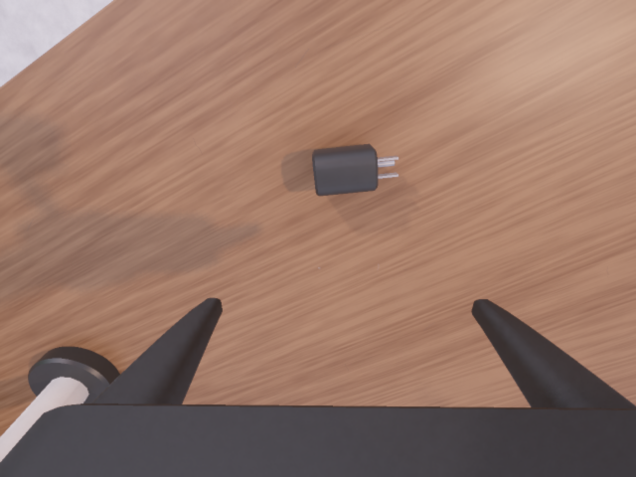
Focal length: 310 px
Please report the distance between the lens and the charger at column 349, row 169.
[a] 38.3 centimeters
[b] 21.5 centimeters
[b] 21.5 centimeters

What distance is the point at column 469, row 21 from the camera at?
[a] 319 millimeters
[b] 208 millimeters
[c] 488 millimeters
[b] 208 millimeters

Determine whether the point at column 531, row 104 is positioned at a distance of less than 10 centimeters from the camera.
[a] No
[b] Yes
[a] No

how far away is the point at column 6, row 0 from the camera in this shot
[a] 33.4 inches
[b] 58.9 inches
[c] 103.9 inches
[a] 33.4 inches

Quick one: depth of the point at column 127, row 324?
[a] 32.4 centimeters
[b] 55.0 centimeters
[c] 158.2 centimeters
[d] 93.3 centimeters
[a] 32.4 centimeters

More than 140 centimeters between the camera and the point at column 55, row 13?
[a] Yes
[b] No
[b] No

